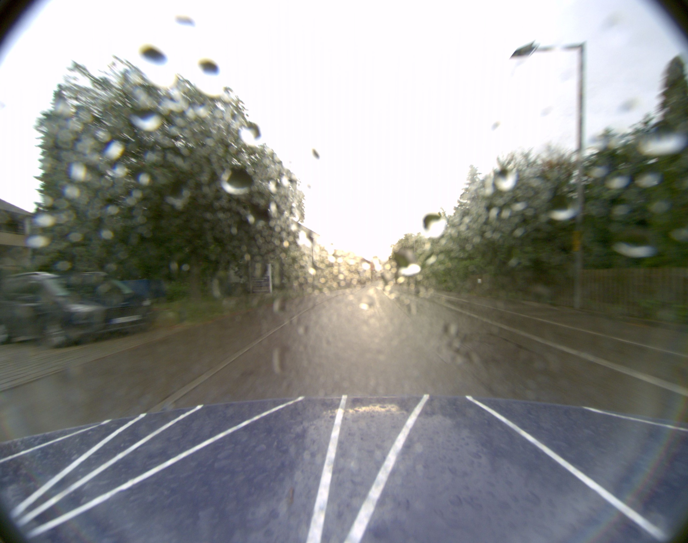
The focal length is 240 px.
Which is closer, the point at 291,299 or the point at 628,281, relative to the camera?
the point at 628,281

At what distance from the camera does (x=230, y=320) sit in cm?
849

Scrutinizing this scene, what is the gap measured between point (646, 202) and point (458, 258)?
1156cm

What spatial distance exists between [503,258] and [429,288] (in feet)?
61.3

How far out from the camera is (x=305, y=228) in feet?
121

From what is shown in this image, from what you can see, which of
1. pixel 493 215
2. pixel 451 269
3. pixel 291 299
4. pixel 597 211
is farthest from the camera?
pixel 451 269

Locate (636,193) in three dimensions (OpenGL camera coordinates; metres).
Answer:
(9.09, 2.51, -7.56)

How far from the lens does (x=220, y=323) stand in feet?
26.3

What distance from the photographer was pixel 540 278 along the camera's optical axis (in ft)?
29.0

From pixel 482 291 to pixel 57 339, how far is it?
1664 cm

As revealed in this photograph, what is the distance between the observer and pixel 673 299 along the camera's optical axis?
5.24m

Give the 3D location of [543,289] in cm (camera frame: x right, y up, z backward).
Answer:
(729, -56, -890)

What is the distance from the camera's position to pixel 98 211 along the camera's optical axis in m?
7.78

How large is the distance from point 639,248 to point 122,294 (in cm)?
1388

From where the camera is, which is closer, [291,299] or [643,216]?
[643,216]

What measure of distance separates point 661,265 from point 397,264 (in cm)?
5994

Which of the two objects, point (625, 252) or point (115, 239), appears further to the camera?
point (115, 239)

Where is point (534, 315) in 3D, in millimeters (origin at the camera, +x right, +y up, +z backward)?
(6664, -1455, -8517)

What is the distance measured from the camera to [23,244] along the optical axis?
20.8 metres

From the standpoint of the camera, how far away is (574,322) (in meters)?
7.26

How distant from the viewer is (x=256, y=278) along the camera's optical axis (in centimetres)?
1369

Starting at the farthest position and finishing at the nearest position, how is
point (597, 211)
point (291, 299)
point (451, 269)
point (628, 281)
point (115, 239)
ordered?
point (451, 269)
point (291, 299)
point (115, 239)
point (597, 211)
point (628, 281)

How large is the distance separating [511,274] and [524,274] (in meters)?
2.29
